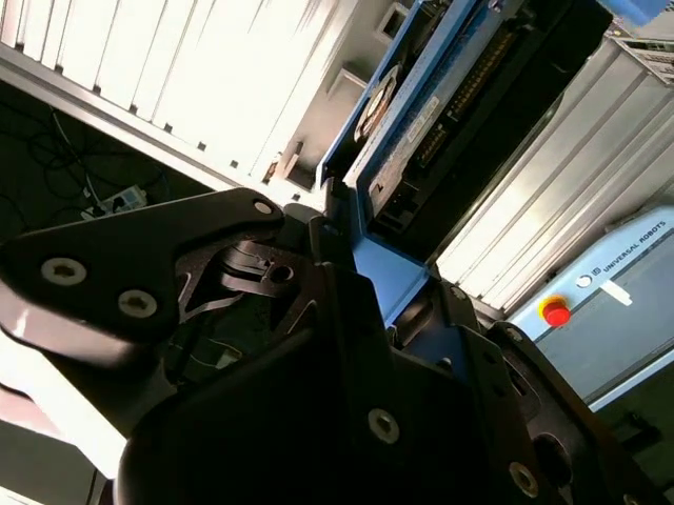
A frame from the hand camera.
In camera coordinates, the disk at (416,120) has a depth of 13.8 cm.
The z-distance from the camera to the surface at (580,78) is 42.3 cm.
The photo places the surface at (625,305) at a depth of 51.6 cm.
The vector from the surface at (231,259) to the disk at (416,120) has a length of 7.7 cm.
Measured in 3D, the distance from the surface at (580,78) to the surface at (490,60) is 39.2 cm.
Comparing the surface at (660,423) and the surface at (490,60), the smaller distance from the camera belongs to the surface at (490,60).
